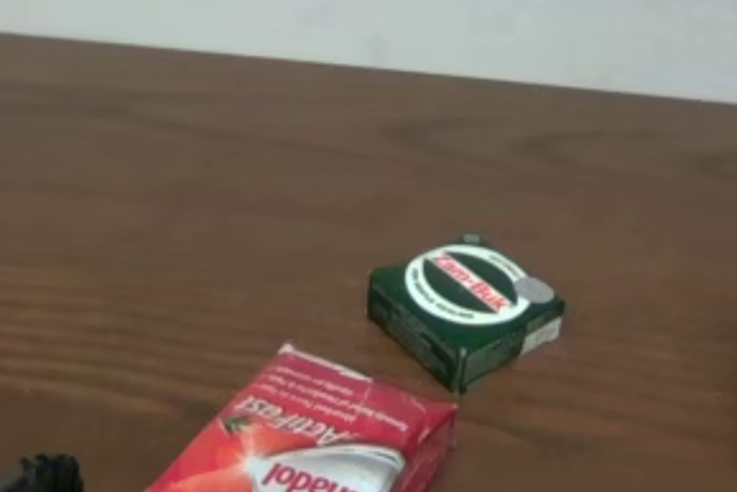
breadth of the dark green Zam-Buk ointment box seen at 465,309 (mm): 62
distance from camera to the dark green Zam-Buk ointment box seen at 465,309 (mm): 347
